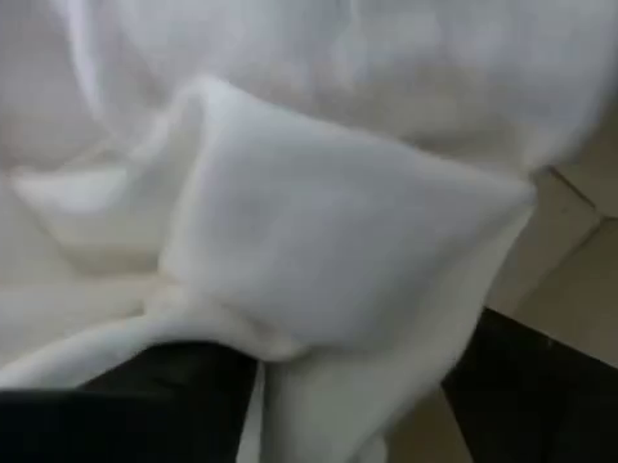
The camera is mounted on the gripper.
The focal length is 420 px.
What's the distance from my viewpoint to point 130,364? 64 millimeters
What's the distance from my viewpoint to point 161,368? 63 millimeters
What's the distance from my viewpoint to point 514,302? 210 millimeters
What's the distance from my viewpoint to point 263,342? 90 millimeters
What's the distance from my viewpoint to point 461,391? 91 millimeters
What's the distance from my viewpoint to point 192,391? 60 millimeters
